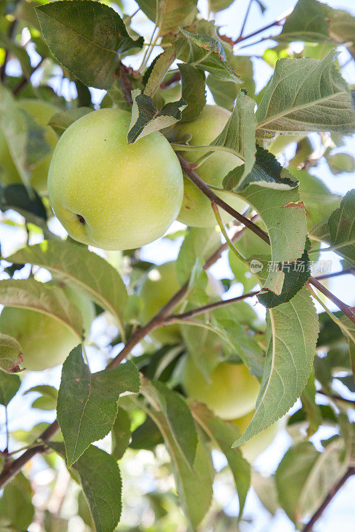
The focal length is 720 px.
How about the green apple at <113, 182>, does it exceed 30 mm across?
[1] Yes
[2] No
=> 1
Which would the camera see as farther away: the thin twig at <209, 307> or the green apple at <113, 182>?
[1] the green apple
[2] the thin twig
=> 2
To grasp the thin twig at <209, 307>, what opening width is needed?
=> 4 mm
What's the end-to-end length of the green leaf at <284, 361>?
[1] 313 mm
[2] 46 mm
[3] 165 mm
[4] 87 mm
=> 4
The green leaf at <284, 361> — depth?
[1] 197 mm
[2] 372 mm
[3] 105 mm
[4] 56 mm
=> 2
Checking: how far is the green leaf at <284, 361> from the thin twig at <209, 307>?
[1] 58 mm
[2] 103 mm
=> 2
